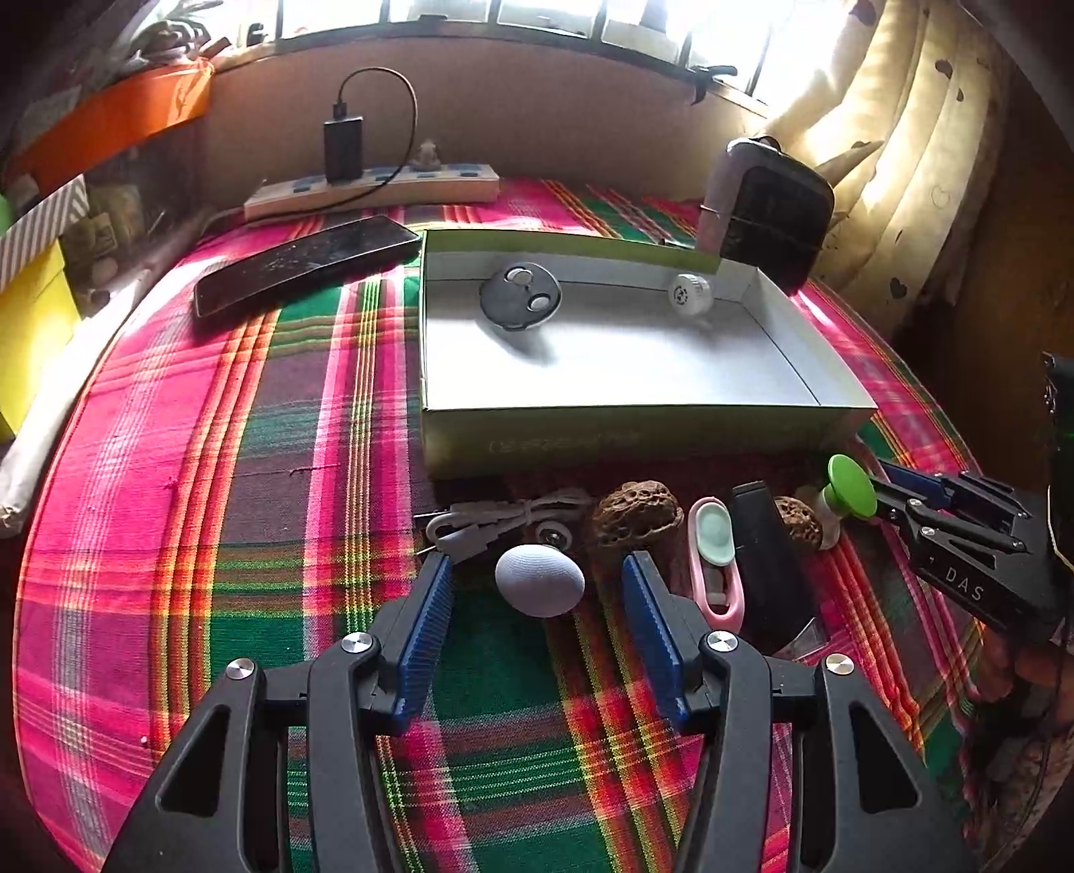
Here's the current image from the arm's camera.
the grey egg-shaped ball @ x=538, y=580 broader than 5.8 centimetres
no
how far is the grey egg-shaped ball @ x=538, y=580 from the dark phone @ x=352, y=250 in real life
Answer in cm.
24.3 centimetres
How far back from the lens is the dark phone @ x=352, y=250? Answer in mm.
231 millimetres
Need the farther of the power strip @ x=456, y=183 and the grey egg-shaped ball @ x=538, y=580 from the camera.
the power strip
